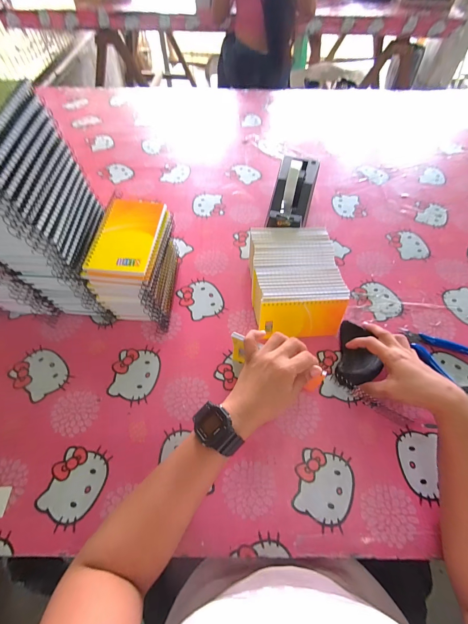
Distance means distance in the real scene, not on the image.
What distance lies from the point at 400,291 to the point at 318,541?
41.2 centimetres

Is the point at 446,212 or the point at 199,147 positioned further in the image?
the point at 199,147

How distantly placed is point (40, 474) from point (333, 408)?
40.5cm

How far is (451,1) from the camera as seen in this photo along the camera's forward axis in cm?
141.5

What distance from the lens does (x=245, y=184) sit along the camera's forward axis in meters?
0.664

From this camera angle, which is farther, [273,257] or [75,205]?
[273,257]

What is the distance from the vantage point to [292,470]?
359mm

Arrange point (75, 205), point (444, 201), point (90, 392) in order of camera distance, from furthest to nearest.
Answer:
point (444, 201)
point (90, 392)
point (75, 205)

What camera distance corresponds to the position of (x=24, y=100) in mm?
283

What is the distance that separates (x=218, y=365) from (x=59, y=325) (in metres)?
0.281

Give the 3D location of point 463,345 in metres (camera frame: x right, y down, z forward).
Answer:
(0.373, 0.055, 0.444)

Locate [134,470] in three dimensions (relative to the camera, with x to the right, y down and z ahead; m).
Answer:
(-0.132, 0.210, 0.360)

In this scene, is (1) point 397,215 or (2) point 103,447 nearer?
(2) point 103,447

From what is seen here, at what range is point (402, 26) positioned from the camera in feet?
4.541

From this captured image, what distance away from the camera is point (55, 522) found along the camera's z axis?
13.04 inches

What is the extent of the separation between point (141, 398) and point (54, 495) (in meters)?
0.150

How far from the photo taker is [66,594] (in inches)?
9.27

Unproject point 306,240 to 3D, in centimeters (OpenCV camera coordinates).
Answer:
(12.4, -12.1, 46.1)

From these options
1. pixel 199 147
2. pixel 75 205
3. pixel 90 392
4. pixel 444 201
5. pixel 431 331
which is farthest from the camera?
pixel 199 147

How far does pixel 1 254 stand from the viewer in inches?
13.55

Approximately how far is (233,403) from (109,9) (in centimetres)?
207.9

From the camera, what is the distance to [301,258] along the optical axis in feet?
1.458
